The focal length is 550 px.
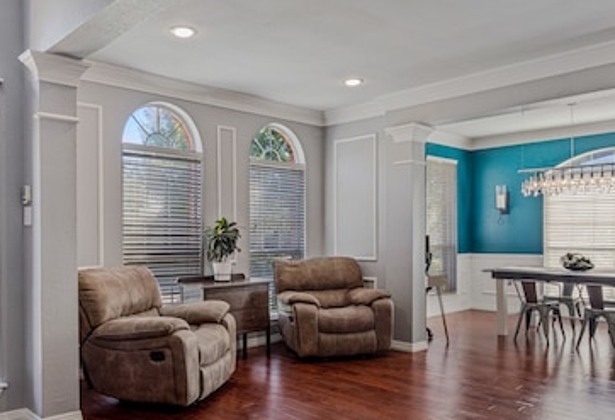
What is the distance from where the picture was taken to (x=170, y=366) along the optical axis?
142 inches

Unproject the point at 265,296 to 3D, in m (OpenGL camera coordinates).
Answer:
(-0.43, -0.88, -5.48)

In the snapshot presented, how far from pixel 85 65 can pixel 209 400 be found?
2496 mm

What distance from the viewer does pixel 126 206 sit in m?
4.83

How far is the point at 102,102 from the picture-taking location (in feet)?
15.3

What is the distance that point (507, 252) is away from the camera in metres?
8.78

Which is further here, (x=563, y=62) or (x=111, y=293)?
(x=563, y=62)

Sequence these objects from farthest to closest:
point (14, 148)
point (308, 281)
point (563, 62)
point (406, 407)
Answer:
point (308, 281)
point (563, 62)
point (406, 407)
point (14, 148)

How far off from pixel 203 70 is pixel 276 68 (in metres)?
0.66

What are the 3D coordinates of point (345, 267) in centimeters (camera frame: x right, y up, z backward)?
(40, -64, -614)

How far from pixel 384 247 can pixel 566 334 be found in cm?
274

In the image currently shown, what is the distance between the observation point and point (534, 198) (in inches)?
336

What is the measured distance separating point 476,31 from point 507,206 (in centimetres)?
505

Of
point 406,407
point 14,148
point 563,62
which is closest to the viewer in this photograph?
point 14,148

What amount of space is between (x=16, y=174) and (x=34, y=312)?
2.93 feet

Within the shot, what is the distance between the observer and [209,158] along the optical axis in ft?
18.2

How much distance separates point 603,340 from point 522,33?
4.05 m

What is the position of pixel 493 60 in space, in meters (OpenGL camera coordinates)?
(1.53, 1.25, -4.88)

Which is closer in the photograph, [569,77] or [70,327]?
[70,327]

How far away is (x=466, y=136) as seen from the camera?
29.1ft

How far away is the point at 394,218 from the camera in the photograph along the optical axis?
236 inches

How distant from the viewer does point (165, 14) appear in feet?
12.0

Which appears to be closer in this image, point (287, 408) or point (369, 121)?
point (287, 408)
